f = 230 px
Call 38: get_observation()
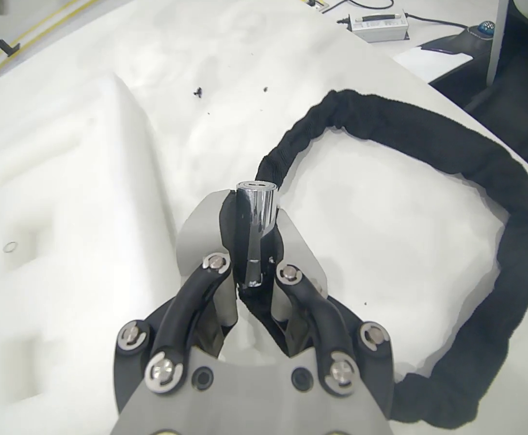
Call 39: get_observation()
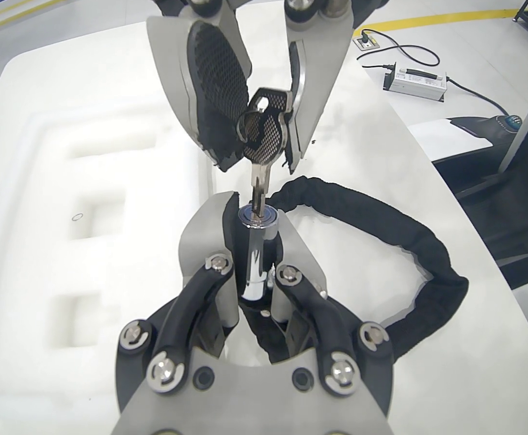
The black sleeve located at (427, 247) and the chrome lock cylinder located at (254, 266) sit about 17.8 centimetres from each other.
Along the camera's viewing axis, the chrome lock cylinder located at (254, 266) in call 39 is 11.0 centimetres out.
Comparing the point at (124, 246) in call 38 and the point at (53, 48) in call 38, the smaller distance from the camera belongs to the point at (124, 246) in call 38.
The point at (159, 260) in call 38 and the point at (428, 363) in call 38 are 17.2 centimetres apart.
